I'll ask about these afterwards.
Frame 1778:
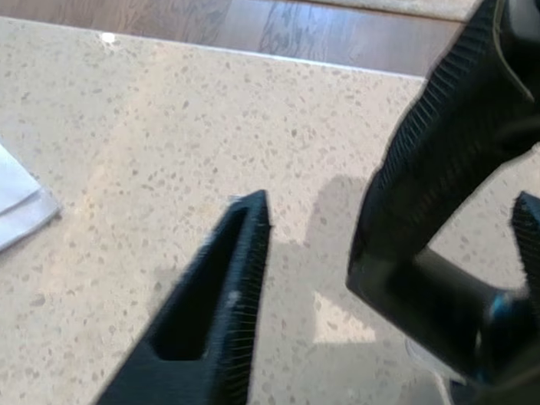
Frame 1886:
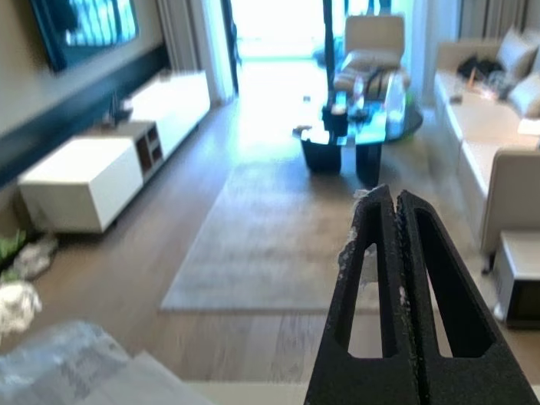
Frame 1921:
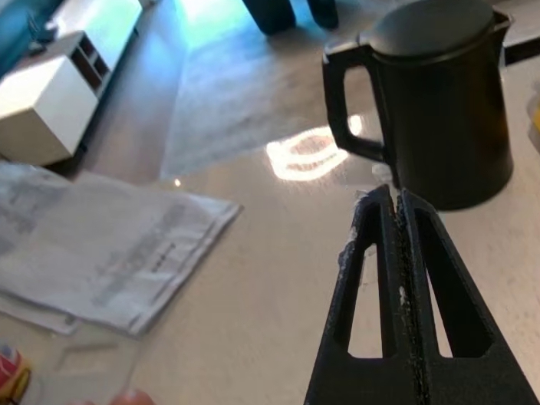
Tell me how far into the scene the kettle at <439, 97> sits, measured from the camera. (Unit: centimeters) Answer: About 44.8 cm.
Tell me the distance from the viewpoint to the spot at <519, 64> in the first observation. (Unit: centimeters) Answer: About 7.1 cm.
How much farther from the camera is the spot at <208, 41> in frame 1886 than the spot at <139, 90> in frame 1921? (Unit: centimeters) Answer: 127.0 cm.
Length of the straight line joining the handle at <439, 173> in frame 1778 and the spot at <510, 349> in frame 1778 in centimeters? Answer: About 7.7 cm.
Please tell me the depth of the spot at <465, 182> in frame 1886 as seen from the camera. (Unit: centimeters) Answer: About 270.5 cm.
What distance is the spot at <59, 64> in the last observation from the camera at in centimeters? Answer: About 296.1 cm.
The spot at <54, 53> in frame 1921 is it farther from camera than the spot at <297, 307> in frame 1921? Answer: Yes.
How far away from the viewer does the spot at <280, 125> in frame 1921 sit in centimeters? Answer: About 243.5 cm.
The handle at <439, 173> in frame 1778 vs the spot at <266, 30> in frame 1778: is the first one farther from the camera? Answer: No.
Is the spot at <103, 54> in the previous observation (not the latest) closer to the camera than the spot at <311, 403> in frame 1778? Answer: No.
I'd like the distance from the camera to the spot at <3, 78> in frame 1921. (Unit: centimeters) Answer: About 323.9 cm.
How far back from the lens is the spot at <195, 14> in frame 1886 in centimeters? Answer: About 460.3 cm.
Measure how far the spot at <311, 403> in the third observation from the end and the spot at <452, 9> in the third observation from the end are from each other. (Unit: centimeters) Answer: About 165.1 cm.
